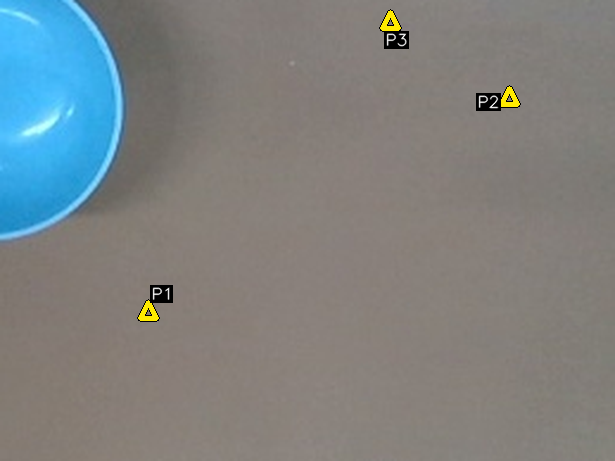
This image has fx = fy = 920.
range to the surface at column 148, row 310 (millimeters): 521
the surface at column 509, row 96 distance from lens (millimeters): 504
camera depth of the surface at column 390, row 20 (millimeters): 476
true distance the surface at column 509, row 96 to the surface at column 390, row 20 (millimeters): 78
